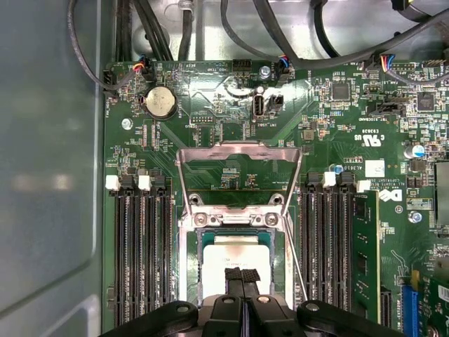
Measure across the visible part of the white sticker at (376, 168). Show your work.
Real span ≈ 1.3 cm
Endpoints: (365, 168), (384, 168)
Span in the image = 384 - 365 = 19 px
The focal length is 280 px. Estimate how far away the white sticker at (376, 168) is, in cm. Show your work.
Depth = focal length × real span / span in the image = 280 × 1.3 / 19 = 19.2 cm
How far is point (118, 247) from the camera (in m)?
0.185
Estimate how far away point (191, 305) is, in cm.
10.8
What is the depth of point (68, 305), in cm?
15.2
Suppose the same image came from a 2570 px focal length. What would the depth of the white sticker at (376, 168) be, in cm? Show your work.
Depth = focal length × real span / span in the image = 2570 × 1.3 / 19 = 175.8 cm
